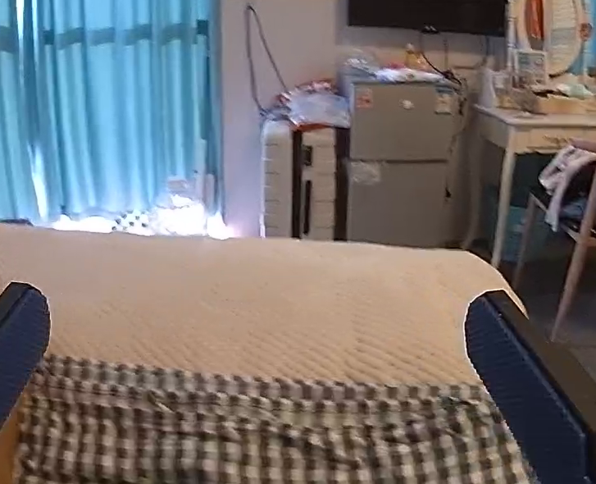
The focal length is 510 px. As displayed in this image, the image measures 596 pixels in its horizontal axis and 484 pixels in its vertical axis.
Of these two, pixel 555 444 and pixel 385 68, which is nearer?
pixel 555 444

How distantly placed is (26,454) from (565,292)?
63.56 inches

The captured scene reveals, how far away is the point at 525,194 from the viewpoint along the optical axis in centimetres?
183.6

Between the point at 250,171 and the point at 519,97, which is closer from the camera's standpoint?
the point at 519,97

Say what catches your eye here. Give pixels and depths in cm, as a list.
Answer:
- dressing table (556, 119): 177.1 cm
- small fridge (396, 160): 183.9 cm
- cream bedspread (261, 299): 55.6 cm

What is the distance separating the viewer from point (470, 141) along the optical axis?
6.871ft

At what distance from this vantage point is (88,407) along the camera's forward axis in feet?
1.359

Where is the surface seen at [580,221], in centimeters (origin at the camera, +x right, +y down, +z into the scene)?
(89.6, -2.8, 143.7)

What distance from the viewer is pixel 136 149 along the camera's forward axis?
7.382 ft

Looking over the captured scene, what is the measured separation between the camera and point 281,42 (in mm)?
2008

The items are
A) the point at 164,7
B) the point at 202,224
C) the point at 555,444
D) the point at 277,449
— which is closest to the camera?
the point at 555,444

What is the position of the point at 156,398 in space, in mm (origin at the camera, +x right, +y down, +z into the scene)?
(-120, 141, 421)

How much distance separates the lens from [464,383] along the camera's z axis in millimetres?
425

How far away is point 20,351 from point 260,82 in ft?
6.901

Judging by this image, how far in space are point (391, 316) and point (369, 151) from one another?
1361 mm

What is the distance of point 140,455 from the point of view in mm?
393

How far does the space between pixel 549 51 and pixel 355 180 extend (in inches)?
42.73

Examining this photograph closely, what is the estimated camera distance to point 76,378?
16.95 inches
